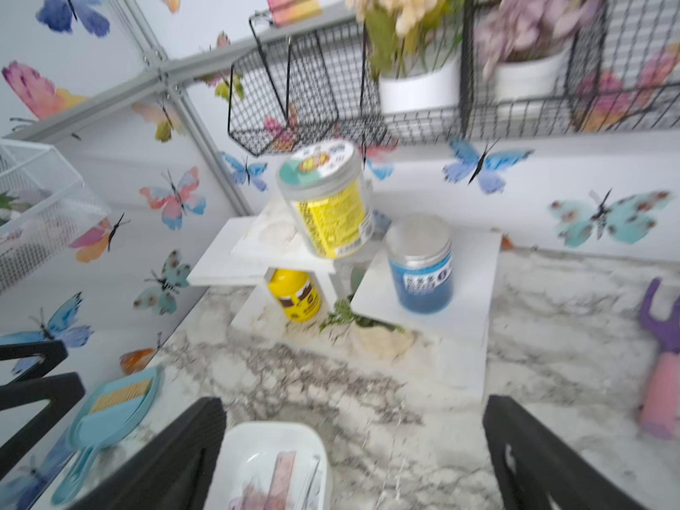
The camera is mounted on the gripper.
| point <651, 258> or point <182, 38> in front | point <651, 258> |
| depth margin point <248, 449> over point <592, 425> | 7.1 centimeters |
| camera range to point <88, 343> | 56.8 centimeters |
